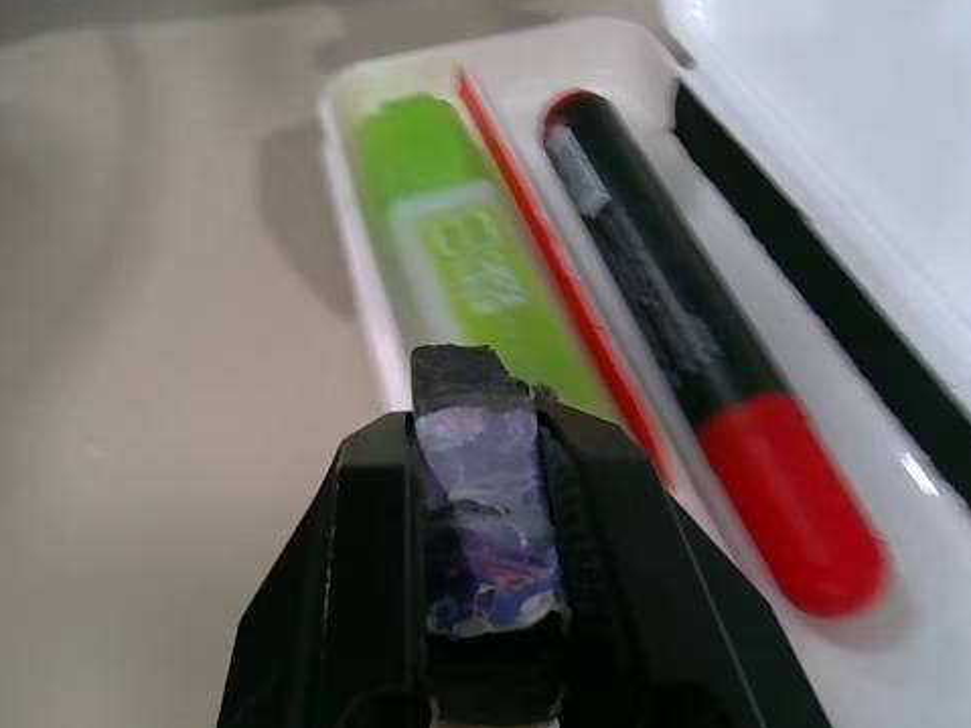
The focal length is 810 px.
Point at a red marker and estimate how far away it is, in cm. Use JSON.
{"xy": [785, 487], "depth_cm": 12.7}
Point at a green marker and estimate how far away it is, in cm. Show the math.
Position in the image: (432, 193)
Edge pixels: (414, 301), (524, 248)
Span in pixels = √((524 − 414)² + (301 − 248)²) = 122 px
Actual span ≈ 2.4 cm
Depth = focal length × actual span ÷ span in pixels = 810 × 2.4 ÷ 122 = 15.9 cm
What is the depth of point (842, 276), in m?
0.157
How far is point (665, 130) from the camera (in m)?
0.206
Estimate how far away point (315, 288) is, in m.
0.199
